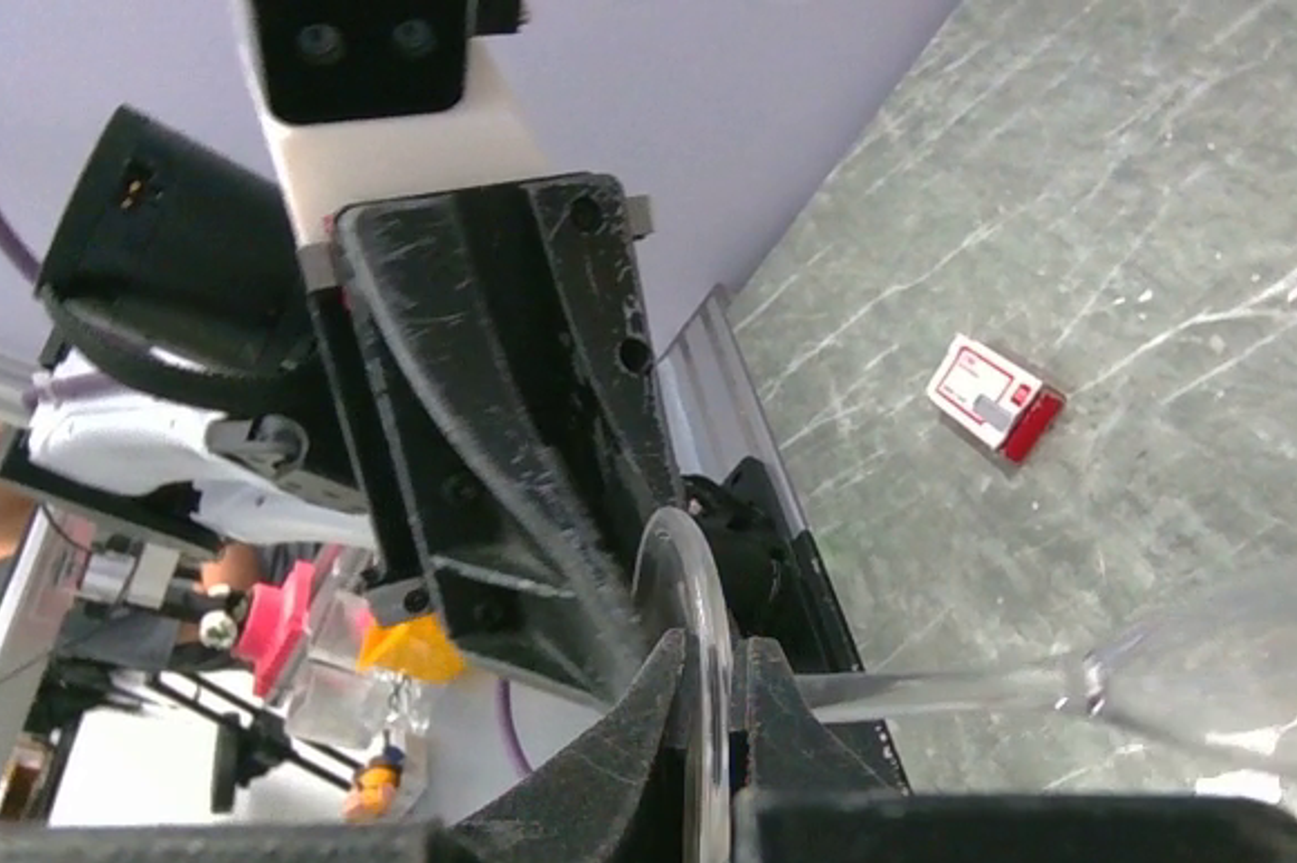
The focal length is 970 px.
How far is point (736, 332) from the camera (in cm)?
70.5
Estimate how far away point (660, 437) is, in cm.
20.3
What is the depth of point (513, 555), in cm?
20.8
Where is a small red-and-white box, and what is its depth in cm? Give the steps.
Pixel: (989, 392)
Edge pixels: (965, 430), (1016, 362)
Size in the image = sqrt((1016 - 965)**2 + (430 - 362)**2) = 85 px
Actual size ~ 3.8 cm
Depth = focal length * actual size / size in the image = 970 * 3.8 / 85 = 43.4 cm
